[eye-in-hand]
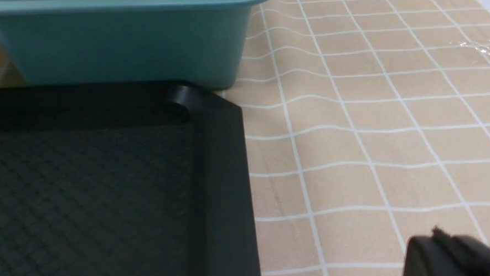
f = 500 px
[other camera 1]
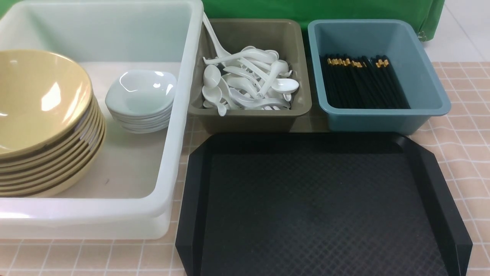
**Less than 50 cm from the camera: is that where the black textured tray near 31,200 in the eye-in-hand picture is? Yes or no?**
Yes.

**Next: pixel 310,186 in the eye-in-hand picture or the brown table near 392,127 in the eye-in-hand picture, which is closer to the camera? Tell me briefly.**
Pixel 310,186 in the eye-in-hand picture, it seems.

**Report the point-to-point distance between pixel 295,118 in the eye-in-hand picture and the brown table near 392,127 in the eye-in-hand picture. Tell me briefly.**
Estimated: 7 cm.

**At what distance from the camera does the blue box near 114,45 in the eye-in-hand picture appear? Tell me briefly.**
Somewhere near 37 cm.

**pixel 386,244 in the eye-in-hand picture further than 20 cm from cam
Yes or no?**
Yes.

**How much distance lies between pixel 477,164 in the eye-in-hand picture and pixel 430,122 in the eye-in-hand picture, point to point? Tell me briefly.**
About 5 cm.

